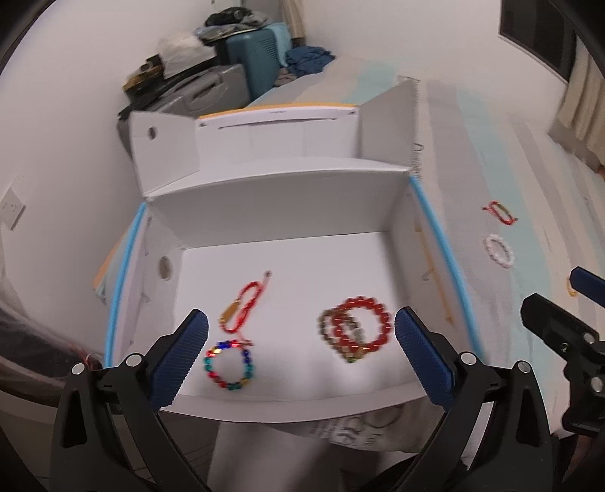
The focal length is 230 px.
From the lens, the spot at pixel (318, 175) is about 24.8 cm away.
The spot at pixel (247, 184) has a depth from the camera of 25.0 cm.
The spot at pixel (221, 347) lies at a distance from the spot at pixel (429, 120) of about 81.2 cm.
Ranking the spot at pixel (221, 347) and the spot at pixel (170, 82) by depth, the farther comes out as the spot at pixel (170, 82).
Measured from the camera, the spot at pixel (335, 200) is 28.1 cm away.
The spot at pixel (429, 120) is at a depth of 58.5 cm.
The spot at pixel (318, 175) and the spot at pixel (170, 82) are 65.3 cm apart.
